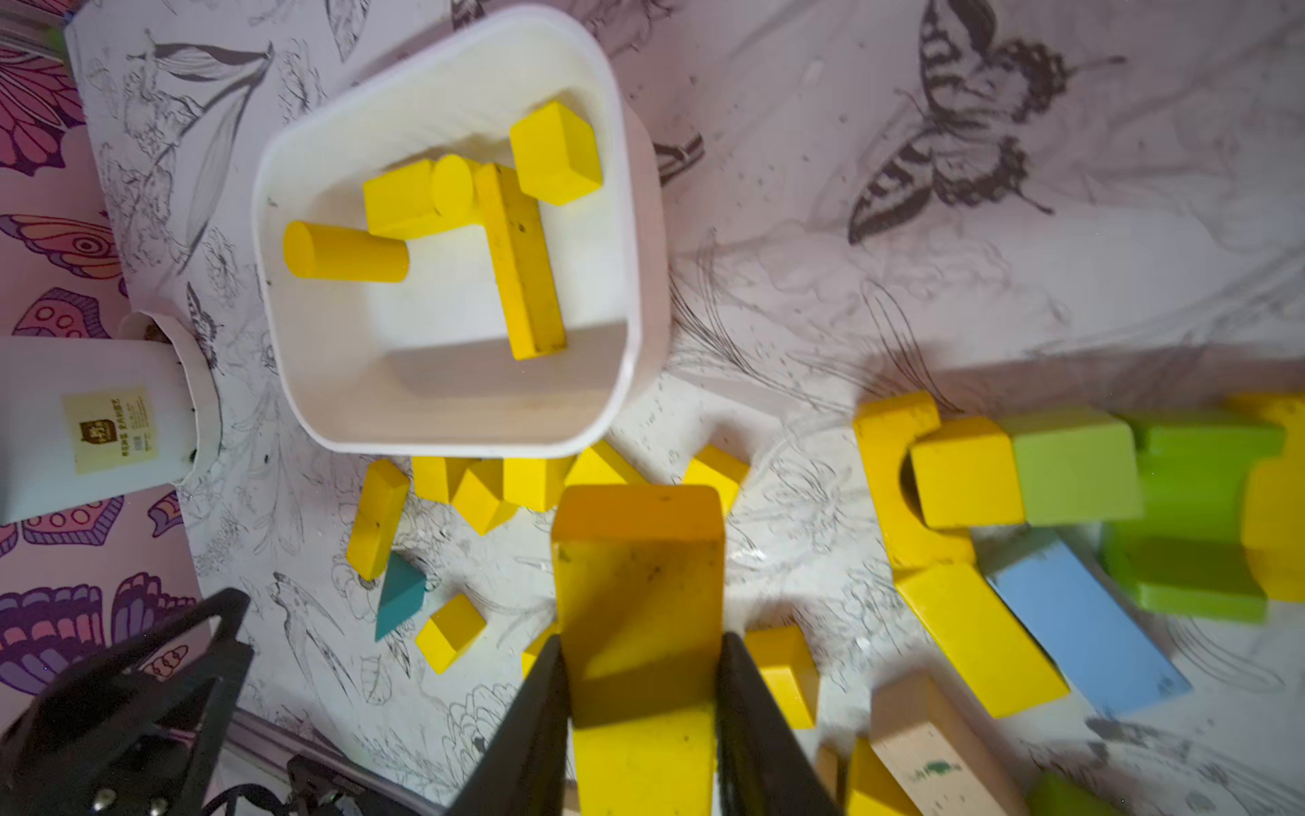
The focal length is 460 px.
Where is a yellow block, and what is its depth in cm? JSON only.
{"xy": [636, 539], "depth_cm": 8.0}
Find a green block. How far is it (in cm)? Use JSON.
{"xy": [1076, 463], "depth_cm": 15.0}
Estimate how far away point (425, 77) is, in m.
0.200
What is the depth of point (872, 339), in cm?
19.7
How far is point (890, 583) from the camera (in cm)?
20.9
